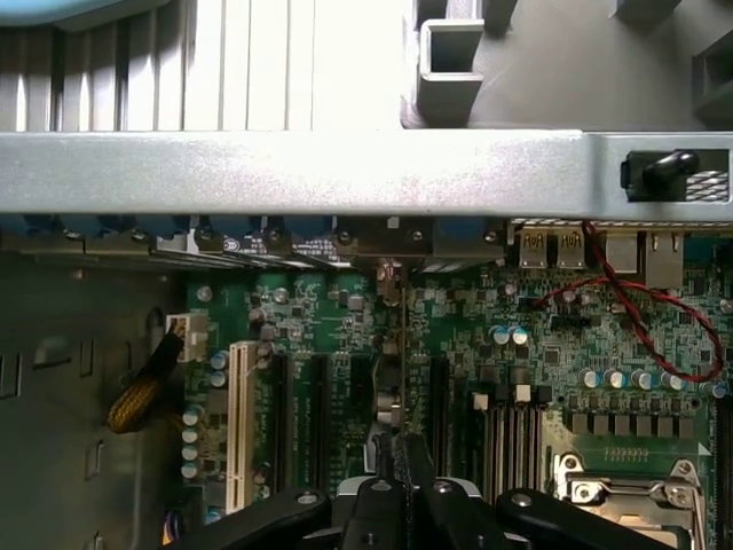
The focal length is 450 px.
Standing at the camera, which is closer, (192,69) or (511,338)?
(511,338)

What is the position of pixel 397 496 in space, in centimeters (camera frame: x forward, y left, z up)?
(10.2, -0.7, -4.9)

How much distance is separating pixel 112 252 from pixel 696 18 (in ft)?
1.03

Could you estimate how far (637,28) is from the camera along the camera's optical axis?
24.9 cm

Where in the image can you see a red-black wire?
[643,309]

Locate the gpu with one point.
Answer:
(396, 345)

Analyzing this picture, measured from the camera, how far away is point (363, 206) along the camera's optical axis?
87 millimetres

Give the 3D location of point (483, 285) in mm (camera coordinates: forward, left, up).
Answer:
(236, -62, -3)

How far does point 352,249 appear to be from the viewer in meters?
0.13

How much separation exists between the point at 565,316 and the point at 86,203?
0.21 m

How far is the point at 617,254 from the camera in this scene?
0.667 feet

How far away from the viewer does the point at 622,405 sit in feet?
0.75

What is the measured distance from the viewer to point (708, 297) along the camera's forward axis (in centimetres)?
22.8

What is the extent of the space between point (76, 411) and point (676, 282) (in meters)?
0.26

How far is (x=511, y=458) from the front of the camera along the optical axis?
227 mm

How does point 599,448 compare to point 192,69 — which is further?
point 192,69

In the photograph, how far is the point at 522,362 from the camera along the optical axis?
0.765 feet

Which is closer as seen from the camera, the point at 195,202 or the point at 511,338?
the point at 195,202

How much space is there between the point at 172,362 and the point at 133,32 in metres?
0.21
